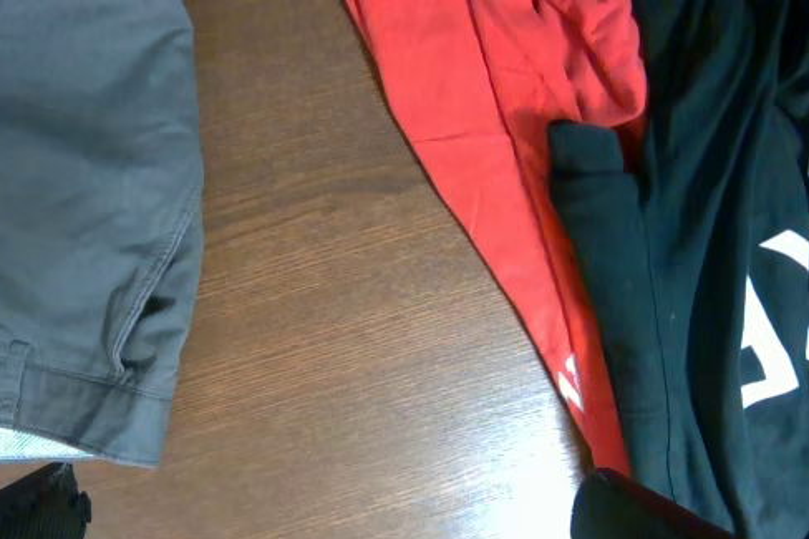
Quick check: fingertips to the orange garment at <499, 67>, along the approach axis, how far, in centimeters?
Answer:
About 27 cm
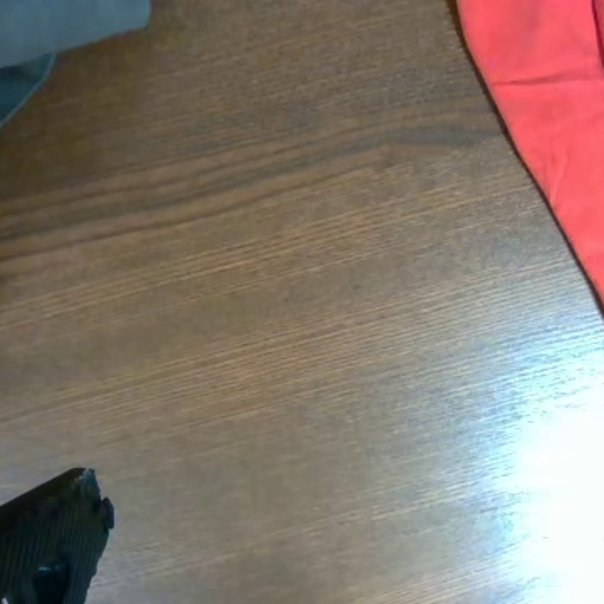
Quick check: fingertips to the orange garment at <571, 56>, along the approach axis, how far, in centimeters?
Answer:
About 21 cm
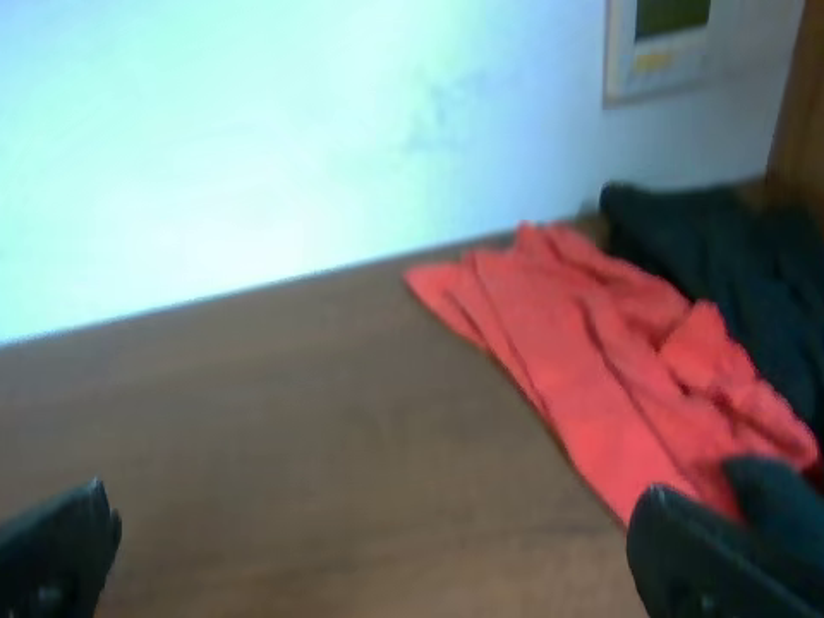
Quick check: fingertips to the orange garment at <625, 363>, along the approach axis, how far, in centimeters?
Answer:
About 31 cm
